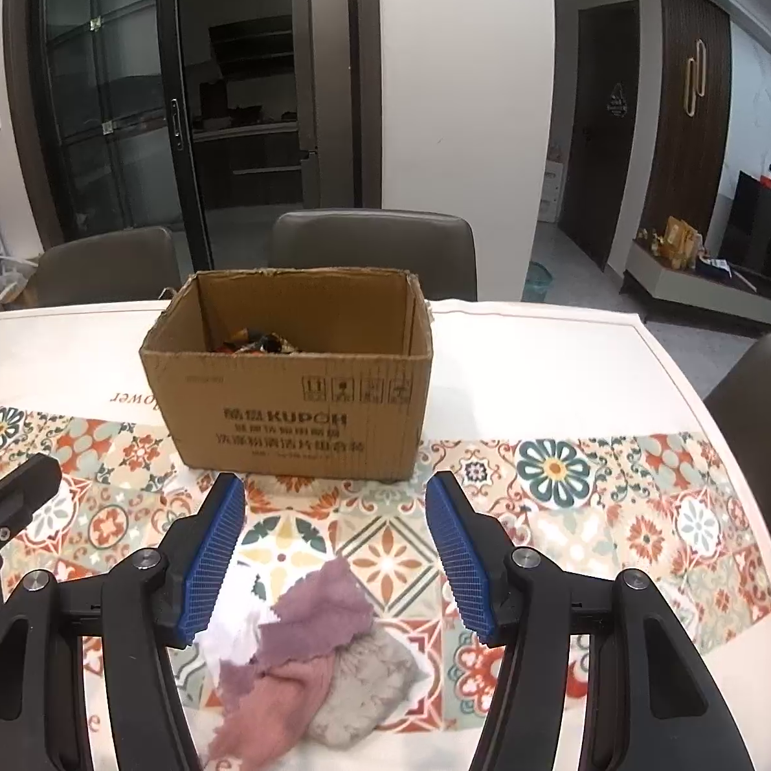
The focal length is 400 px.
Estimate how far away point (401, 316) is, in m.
0.412
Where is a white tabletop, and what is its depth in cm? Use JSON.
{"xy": [555, 370], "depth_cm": 48.9}
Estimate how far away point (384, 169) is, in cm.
122.8
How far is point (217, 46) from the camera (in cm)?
241.7
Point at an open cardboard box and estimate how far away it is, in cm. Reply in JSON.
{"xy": [290, 395], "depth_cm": 30.2}
